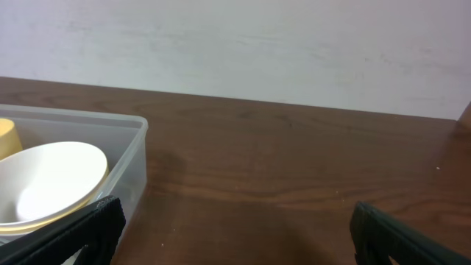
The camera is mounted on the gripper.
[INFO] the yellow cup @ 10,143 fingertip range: 310 millimeters
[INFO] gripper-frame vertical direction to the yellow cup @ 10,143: down
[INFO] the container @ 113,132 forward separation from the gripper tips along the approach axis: 200 millimeters
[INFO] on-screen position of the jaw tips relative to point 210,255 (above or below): above
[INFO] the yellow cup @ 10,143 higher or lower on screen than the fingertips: higher
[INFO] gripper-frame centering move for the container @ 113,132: 152 millimeters left, 54 millimeters down
